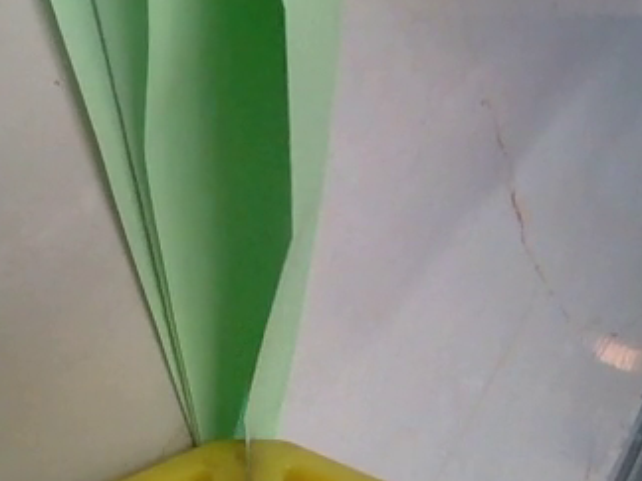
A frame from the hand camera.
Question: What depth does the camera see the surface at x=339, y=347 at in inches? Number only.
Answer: 4.5

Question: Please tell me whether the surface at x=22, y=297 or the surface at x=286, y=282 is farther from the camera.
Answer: surface at x=286, y=282

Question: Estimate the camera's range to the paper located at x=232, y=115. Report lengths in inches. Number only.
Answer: 3.1

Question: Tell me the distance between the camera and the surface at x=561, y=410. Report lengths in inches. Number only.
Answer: 8.0

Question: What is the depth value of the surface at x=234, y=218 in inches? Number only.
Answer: 3.3

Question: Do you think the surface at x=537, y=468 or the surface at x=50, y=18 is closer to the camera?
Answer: surface at x=50, y=18

